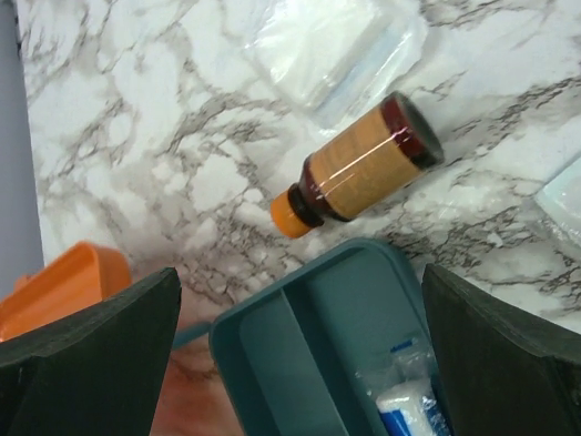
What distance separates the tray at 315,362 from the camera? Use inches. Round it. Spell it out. ten inches
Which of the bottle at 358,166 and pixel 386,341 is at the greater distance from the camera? pixel 386,341
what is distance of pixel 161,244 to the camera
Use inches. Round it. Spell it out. fifteen inches
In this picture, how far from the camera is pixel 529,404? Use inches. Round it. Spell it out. three inches
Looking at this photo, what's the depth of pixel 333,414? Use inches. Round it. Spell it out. eleven inches
